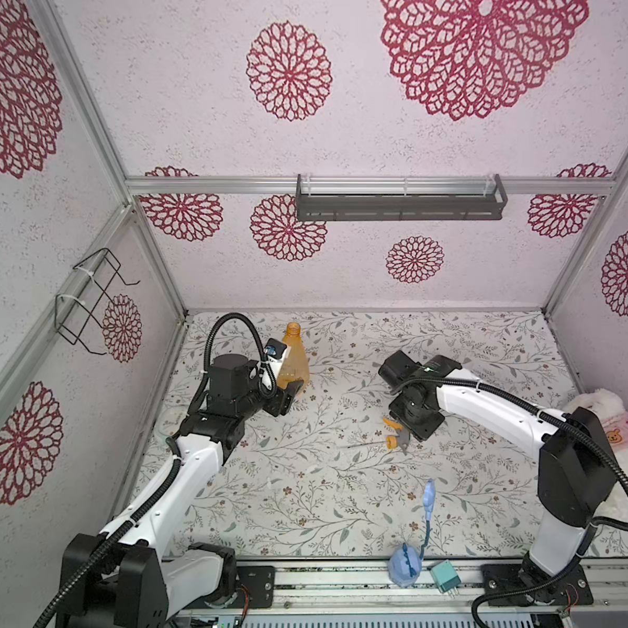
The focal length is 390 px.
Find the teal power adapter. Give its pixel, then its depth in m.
(448, 580), 0.743 m
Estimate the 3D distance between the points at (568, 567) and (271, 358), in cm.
59.4
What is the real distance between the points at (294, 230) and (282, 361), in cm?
48.0
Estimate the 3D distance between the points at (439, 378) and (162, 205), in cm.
83.9
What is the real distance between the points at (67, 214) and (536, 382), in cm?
117.5
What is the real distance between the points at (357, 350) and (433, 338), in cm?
23.3
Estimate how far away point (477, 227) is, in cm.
106.3
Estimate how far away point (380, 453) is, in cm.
93.5
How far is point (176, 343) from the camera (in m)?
1.207
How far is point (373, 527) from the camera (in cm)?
83.2
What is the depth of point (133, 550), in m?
0.417
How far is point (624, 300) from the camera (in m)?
0.967
